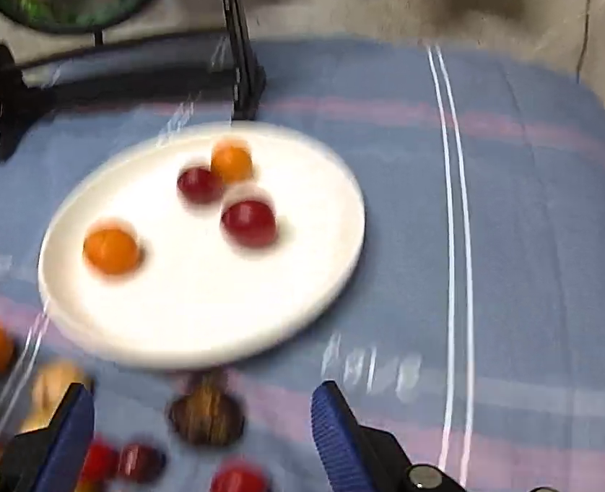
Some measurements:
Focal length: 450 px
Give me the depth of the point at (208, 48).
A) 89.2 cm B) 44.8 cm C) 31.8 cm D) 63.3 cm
D
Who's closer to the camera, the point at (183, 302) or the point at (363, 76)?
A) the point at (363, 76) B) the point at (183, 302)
B
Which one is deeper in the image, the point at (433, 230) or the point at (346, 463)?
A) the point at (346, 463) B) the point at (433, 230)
B
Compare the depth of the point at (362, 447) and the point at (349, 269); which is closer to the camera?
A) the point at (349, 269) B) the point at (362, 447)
B
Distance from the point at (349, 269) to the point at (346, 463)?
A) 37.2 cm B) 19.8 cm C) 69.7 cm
B
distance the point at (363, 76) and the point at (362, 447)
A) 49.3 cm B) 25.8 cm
A
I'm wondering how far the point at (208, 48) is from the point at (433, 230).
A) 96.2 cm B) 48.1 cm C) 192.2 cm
B
